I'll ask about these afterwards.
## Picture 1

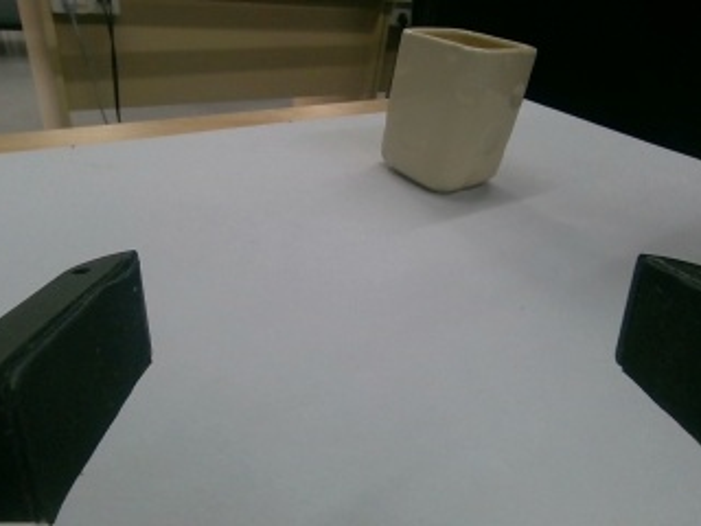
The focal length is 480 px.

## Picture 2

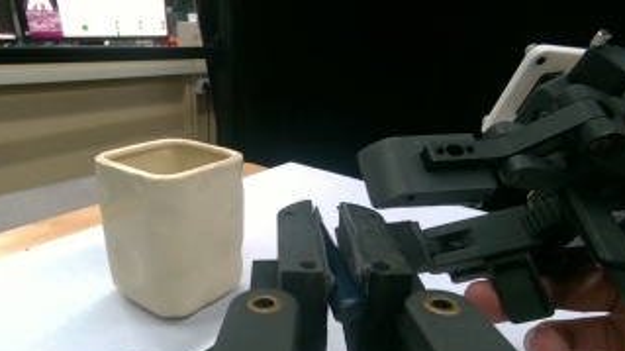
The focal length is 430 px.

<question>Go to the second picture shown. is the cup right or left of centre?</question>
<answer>left</answer>
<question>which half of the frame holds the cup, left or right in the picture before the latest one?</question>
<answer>right</answer>
